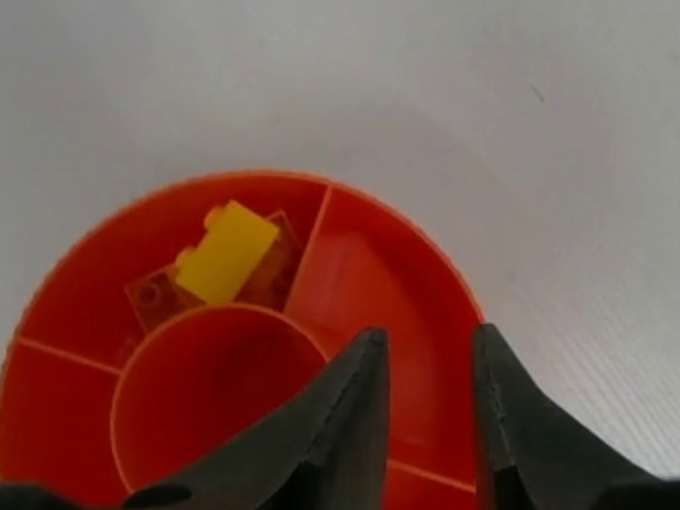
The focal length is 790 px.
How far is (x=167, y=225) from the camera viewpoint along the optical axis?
10.37 inches

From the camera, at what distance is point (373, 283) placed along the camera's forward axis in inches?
10.37

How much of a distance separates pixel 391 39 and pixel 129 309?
160 mm

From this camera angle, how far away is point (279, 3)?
355 mm

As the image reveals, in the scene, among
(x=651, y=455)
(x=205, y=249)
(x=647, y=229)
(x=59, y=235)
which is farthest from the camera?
(x=59, y=235)

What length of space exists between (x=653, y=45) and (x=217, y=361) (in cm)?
23.3

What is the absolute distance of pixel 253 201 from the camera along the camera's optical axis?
0.851 feet

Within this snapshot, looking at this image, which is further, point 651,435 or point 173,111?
point 173,111

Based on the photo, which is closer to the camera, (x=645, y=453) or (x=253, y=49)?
(x=645, y=453)

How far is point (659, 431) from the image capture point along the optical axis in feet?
0.290

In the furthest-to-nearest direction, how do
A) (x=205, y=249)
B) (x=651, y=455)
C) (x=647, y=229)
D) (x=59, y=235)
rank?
1. (x=59, y=235)
2. (x=647, y=229)
3. (x=205, y=249)
4. (x=651, y=455)

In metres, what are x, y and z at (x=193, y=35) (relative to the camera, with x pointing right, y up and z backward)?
(-0.063, 0.097, -0.357)

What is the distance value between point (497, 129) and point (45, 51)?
0.655 feet

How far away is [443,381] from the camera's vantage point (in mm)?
258

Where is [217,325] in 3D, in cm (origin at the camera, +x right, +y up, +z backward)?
(-3.3, -1.9, -22.5)

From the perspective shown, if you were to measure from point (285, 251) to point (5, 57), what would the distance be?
0.185 metres

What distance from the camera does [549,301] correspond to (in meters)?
0.324

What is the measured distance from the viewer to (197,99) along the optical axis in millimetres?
353

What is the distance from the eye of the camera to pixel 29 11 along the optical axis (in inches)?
14.44

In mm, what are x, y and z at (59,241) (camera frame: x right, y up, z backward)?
(-116, 6, -350)

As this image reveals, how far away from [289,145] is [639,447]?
0.904 ft

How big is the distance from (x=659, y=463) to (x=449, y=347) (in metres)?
0.183

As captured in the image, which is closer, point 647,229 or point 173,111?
point 647,229
